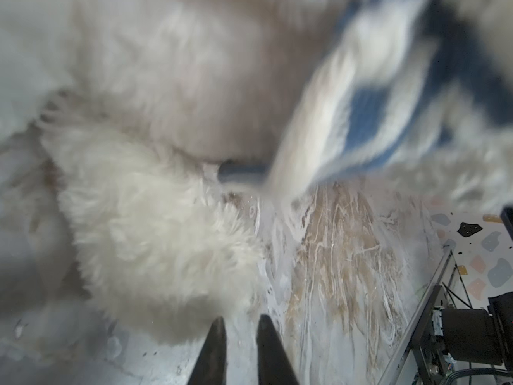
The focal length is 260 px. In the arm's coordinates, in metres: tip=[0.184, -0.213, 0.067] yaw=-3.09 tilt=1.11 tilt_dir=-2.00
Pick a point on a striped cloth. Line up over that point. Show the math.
Striped cloth: at (459, 92)
Where the gripper would land: (203, 335)
Error right in the image ~ -0.006 m, after correcting for the viewing angle (in raw pixels, the point is right of the landing spot)
Error up in the image ~ 0.048 m
Image right, in the arm's axes = (cos(yaw), sin(yaw)) = (cos(-3.09), sin(-3.09)) = (-0.999, -0.052)
Image up, in the arm's axes = (-sin(yaw), cos(yaw)) = (0.052, -0.999)
Move = error right * image right + error up * image up = -0.006 * (-0.999, -0.052) + 0.048 * (0.052, -0.999) = (0.008, -0.048) m
New position = tip + move = (0.184, -0.213) + (0.008, -0.048) = (0.192, -0.261) m
Distance to move = sqrt(0.008**2 + (-0.048)**2) = 0.049 m
Lined up to begin with (within 0.02 m)? 0.049 >= 0.02, so no
